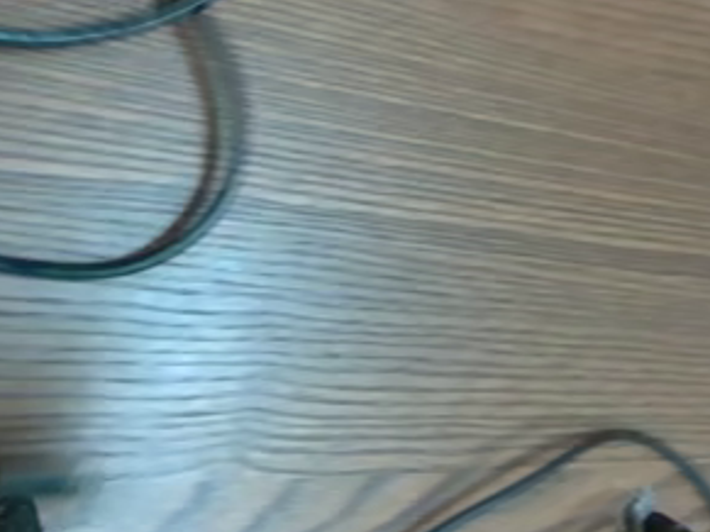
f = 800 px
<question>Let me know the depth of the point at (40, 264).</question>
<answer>around 0.225 m</answer>
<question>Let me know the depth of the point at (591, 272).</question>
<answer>around 0.328 m</answer>
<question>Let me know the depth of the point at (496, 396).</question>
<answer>around 0.300 m</answer>
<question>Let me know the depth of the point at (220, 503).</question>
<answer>around 0.245 m</answer>
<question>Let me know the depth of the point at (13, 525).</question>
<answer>around 0.087 m</answer>
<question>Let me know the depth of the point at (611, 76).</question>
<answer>around 0.343 m</answer>
